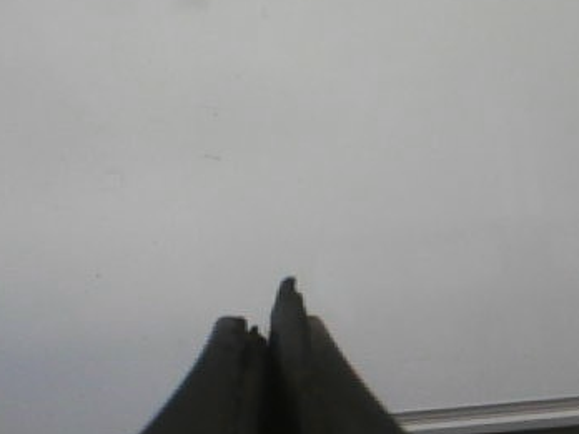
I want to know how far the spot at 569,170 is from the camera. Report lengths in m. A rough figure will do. The depth is 0.40 meters.
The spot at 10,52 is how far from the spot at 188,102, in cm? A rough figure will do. About 8 centimeters.
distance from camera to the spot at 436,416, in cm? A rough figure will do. Around 46 centimeters.
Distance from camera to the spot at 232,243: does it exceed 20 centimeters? yes
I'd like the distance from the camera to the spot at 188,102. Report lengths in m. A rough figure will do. It's roughly 0.37 meters from the lens.
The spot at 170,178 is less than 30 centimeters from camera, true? no
